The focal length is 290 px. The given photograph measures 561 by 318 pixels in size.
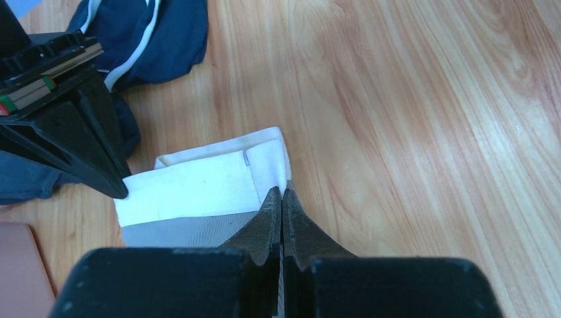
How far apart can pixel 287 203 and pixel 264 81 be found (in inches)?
4.62

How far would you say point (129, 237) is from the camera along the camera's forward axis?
20.8 centimetres

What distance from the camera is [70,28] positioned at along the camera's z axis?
0.907 feet

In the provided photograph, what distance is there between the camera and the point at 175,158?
0.224 metres

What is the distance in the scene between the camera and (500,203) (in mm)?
142

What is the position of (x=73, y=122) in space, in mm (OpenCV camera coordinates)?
(-120, -22, 160)

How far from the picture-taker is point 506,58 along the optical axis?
0.150 meters

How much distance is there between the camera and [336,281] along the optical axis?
3.3 centimetres

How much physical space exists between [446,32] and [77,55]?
213 mm

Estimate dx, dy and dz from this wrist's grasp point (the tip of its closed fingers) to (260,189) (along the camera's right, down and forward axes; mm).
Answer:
(-14, 0, 29)

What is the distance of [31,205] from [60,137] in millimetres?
222

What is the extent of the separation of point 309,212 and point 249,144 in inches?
2.47

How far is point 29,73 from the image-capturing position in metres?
0.138

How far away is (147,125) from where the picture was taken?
0.824ft

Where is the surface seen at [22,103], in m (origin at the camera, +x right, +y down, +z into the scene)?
(-0.126, -0.028, 0.135)

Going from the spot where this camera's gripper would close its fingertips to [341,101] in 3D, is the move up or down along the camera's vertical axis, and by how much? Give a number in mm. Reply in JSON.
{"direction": "up", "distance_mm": 56}

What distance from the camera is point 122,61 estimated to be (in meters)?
0.248

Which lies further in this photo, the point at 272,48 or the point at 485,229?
the point at 272,48

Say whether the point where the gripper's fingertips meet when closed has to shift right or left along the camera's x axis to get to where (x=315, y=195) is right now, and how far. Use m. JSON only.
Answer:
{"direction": "right", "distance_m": 0.020}

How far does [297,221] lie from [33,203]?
1.126 ft

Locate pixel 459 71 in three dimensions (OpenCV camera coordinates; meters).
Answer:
(0.097, -0.051, 0.158)

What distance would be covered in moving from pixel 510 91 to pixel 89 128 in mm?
241

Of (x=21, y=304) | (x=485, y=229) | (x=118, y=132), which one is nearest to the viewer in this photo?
(x=485, y=229)

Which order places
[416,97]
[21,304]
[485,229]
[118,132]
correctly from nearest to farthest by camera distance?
[485,229] < [416,97] < [118,132] < [21,304]

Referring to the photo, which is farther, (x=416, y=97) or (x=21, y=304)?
(x=21, y=304)

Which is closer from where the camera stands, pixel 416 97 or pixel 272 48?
pixel 416 97

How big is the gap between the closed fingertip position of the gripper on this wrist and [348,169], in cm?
4.9
